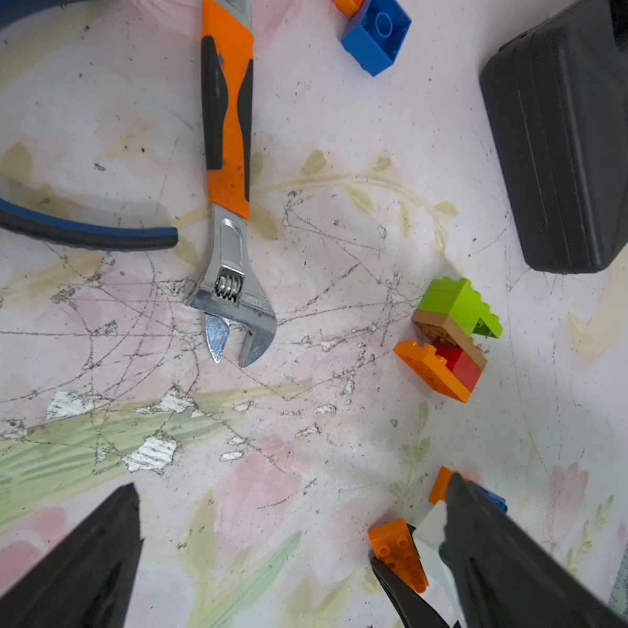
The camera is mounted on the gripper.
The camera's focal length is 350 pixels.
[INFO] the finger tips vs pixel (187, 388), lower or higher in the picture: lower
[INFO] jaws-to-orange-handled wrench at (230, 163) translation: left 35mm, up 66mm and forward 141mm
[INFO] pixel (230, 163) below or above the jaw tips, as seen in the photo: above
